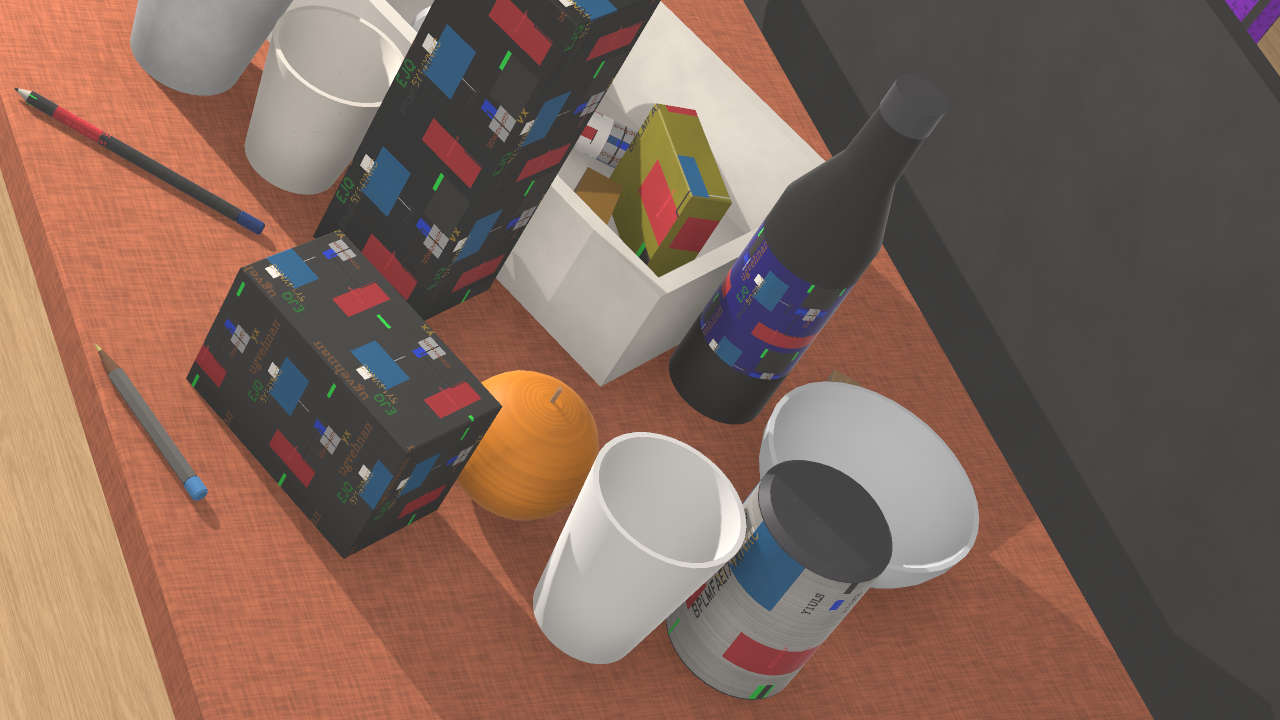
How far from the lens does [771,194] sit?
1444 millimetres

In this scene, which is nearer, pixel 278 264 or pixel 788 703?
pixel 278 264

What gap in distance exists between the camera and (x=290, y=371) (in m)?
1.133

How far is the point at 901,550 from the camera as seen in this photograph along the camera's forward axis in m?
1.327

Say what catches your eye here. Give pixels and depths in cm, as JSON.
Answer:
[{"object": "bottle", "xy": [801, 263], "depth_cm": 126.3}]

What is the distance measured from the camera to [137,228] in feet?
4.067

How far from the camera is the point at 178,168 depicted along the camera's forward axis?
128.3 centimetres

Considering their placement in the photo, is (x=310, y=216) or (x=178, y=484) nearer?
(x=178, y=484)

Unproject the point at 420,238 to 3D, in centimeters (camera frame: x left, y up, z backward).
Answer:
(11.4, 6.3, -124.6)

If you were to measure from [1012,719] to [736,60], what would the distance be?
0.516m

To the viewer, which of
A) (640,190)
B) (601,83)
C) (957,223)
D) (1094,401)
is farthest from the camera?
(957,223)

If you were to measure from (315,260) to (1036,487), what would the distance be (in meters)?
0.685

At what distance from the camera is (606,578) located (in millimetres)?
1130

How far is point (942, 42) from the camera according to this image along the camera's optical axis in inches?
68.75

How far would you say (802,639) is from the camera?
117.3cm

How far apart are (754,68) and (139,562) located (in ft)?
2.104

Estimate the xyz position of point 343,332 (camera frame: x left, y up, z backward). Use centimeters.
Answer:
(14.0, 1.3, -113.3)

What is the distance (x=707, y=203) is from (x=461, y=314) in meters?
0.155
